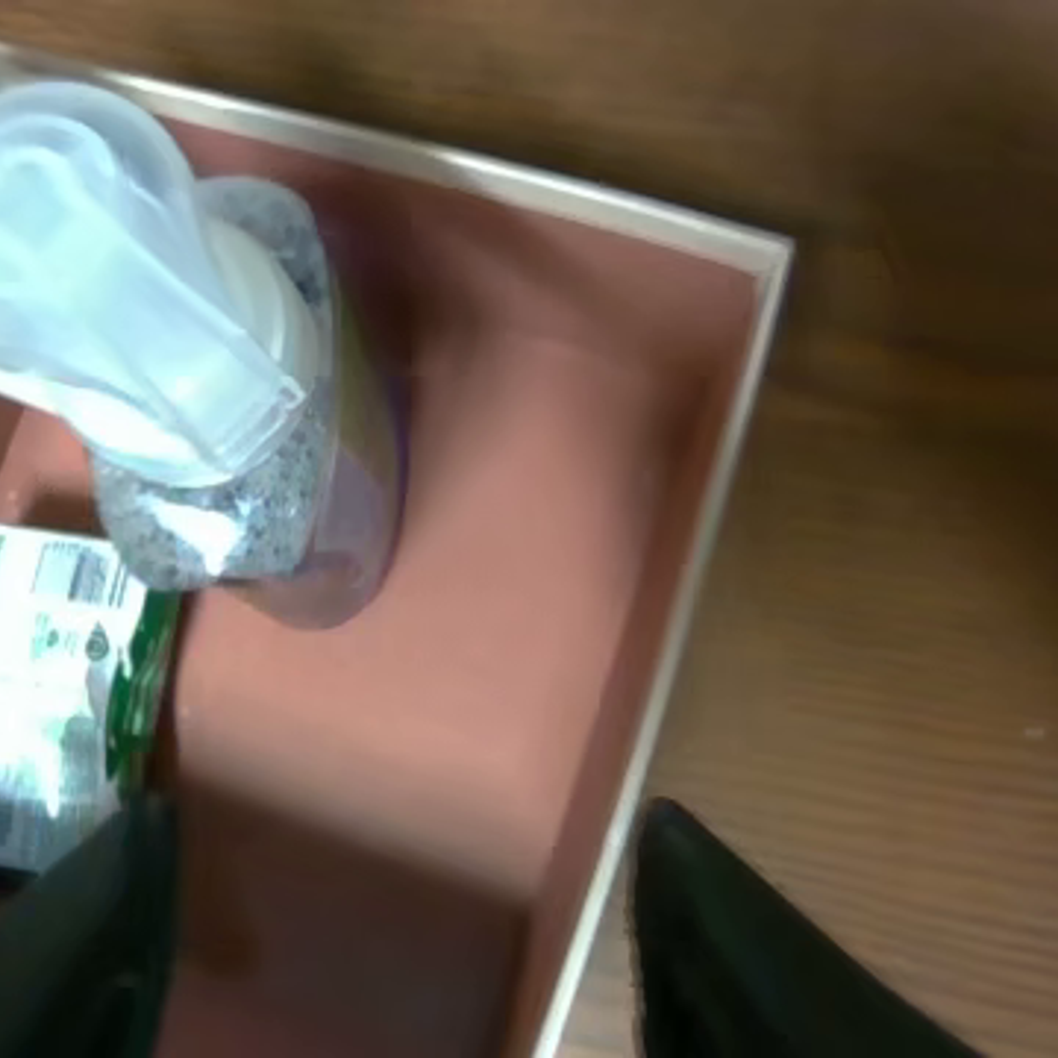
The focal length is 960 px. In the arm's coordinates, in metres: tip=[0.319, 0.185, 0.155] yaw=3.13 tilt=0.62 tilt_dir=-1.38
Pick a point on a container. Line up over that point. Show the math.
Container: at (415, 747)
Spot straight below the gripper: (494, 766)
Error right in the picture: about -0.021 m
Error up in the picture: about 0.005 m
Picture right, in the arm's axes = (cos(yaw), sin(yaw)) = (cos(3.13), sin(3.13)) = (-1.000, 0.012)
Picture up, in the arm's axes = (-sin(yaw), cos(yaw)) = (-0.012, -1.000)
Move = error right * picture right + error up * picture up = -0.021 * (-1.000, 0.012) + 0.005 * (-0.012, -1.000) = (0.021, -0.005) m
New position = tip + move = (0.319, 0.185) + (0.021, -0.005) = (0.340, 0.180) m
Distance to move = sqrt(0.021^2 + (-0.005)^2) = 0.022 m
Lined up to begin with (within 0.02 m)? 0.022 >= 0.02, so no
